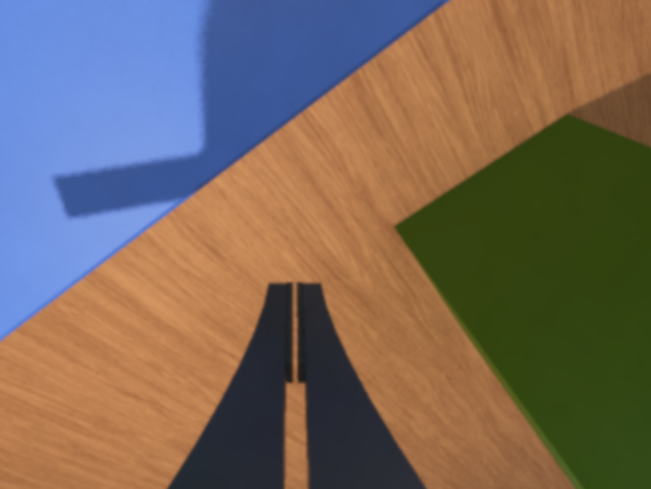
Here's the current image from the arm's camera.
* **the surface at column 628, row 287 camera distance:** 82.7 cm.
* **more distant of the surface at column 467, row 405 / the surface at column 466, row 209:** The surface at column 467, row 405.
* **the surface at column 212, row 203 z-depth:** 107.8 cm.
